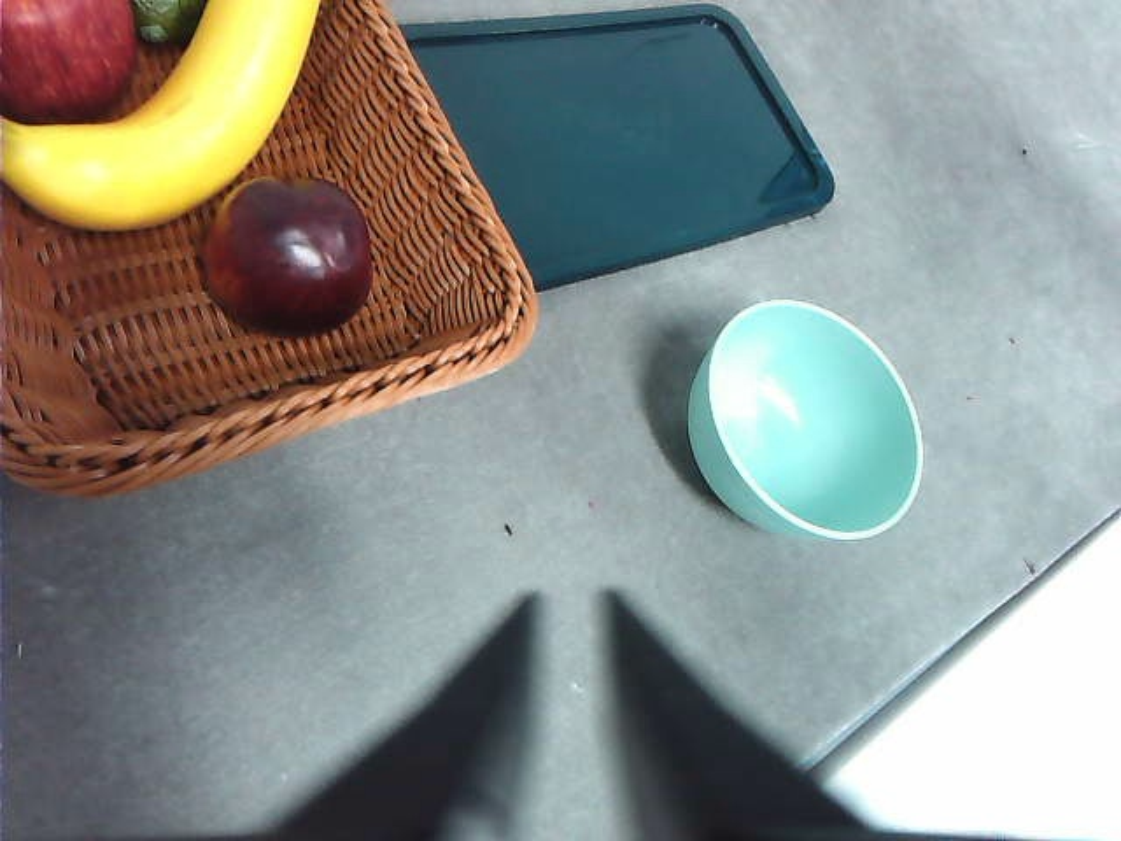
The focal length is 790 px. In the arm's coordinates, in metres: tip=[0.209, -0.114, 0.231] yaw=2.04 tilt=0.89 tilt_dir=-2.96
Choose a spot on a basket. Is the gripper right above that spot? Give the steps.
Basket: at (133, 389)
Going straight down, the gripper lands at: (389, 749)
Gap right in the image ≈ -0.113 m
Gap up in the image ≈ 0.122 m
Image right, in the arm's axes = (cos(yaw), sin(yaw)) = (cos(2.04), sin(2.04)) = (-0.452, 0.892)
Image up, in the arm's axes = (-sin(yaw), cos(yaw)) = (-0.892, -0.452)
Move = gap right × image right + gap up × image up = -0.113 × (-0.452, 0.892) + 0.122 × (-0.892, -0.452) = (-0.058, -0.156) m
New position = tip + move = (0.209, -0.114) + (-0.058, -0.156) = (0.151, -0.270) m
Length of the move = √((-0.058)² + (-0.156)²) = 0.166 m
Lined up (within 0.02 m)? 0.166 ≥ 0.02, so no
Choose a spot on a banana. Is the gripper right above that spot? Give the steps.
Banana: at (137, 170)
Going straight down, the gripper lands at: (389, 749)
Gap right in the image ≈ -0.121 m
Gap up in the image ≈ 0.188 m
Image right, in the arm's axes = (cos(yaw), sin(yaw)) = (cos(2.04), sin(2.04)) = (-0.452, 0.892)
Image up, in the arm's axes = (-sin(yaw), cos(yaw)) = (-0.892, -0.452)
Move = gap right × image right + gap up × image up = -0.121 × (-0.452, 0.892) + 0.188 × (-0.892, -0.452) = (-0.113, -0.193) m
New position = tip + move = (0.209, -0.114) + (-0.113, -0.193) = (0.096, -0.307) m
Length of the move = √((-0.113)² + (-0.193)²) = 0.224 m
Lined up (within 0.02 m)? 0.224 ≥ 0.02, so no
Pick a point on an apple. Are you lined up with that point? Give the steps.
Apple: at (286, 254)
Going straight down, the gripper lands at: (389, 749)
Gap right in the image ≈ -0.064 m
Gap up in the image ≈ 0.154 m
Image right, in the arm's axes = (cos(yaw), sin(yaw)) = (cos(2.04), sin(2.04)) = (-0.452, 0.892)
Image up, in the arm's axes = (-sin(yaw), cos(yaw)) = (-0.892, -0.452)
Move = gap right × image right + gap up × image up = -0.064 × (-0.452, 0.892) + 0.154 × (-0.892, -0.452) = (-0.108, -0.127) m
New position = tip + move = (0.209, -0.114) + (-0.108, -0.127) = (0.101, -0.241) m
Length of the move = √((-0.108)² + (-0.127)²) = 0.167 m
Lined up (within 0.02 m)? 0.167 ≥ 0.02, so no
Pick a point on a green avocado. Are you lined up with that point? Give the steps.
Green avocado: at (165, 27)
Going straight down, the gripper lands at: (389, 749)
Gap right in the image ≈ -0.130 m
Gap up in the image ≈ 0.272 m
Image right, in the arm's axes = (cos(yaw), sin(yaw)) = (cos(2.04), sin(2.04)) = (-0.452, 0.892)
Image up, in the arm's axes = (-sin(yaw), cos(yaw)) = (-0.892, -0.452)
Move = gap right × image right + gap up × image up = -0.130 × (-0.452, 0.892) + 0.272 × (-0.892, -0.452) = (-0.184, -0.239) m
New position = tip + move = (0.209, -0.114) + (-0.184, -0.239) = (0.025, -0.353) m
Length of the move = √((-0.184)² + (-0.239)²) = 0.302 m
Lined up (within 0.02 m)? 0.302 ≥ 0.02, so no
